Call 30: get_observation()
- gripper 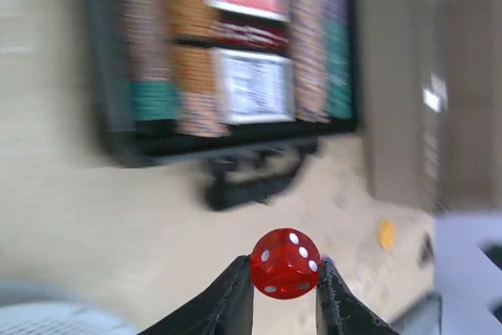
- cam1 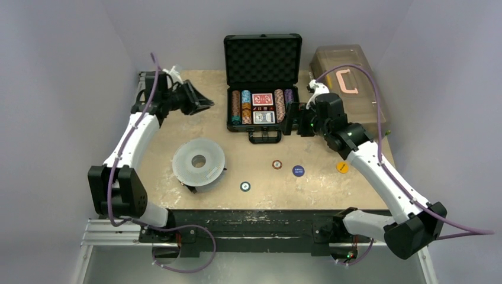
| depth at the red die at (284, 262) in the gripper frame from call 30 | 0.128 m |
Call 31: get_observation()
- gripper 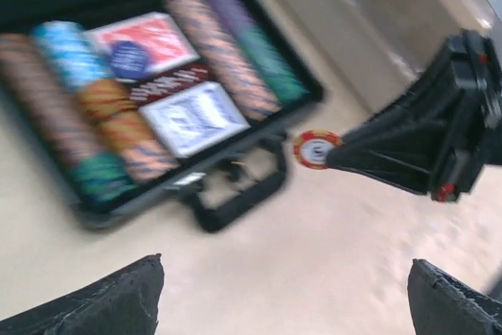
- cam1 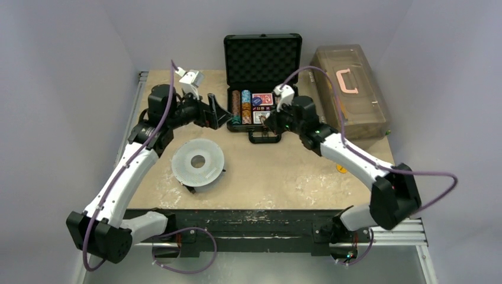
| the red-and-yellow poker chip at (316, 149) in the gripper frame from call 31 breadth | 0.027 m |
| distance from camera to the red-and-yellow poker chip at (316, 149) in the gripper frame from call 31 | 0.313 m |
